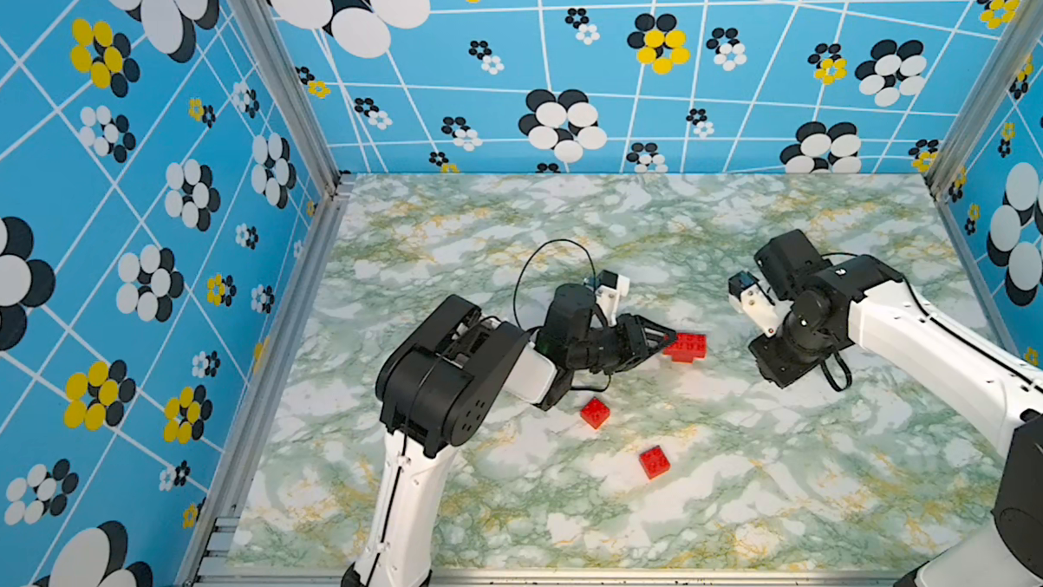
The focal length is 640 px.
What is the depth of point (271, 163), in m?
1.08
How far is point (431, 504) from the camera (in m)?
0.63
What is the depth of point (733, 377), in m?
0.97
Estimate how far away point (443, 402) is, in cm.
55.9
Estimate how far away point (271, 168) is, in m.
1.08
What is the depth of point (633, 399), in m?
0.94
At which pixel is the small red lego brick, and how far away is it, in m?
(655, 464), 0.863 m
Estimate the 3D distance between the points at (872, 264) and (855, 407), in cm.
38.5
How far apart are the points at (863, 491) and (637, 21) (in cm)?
76.4
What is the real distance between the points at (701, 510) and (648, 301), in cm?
33.4
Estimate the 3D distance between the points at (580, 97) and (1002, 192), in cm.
74.0
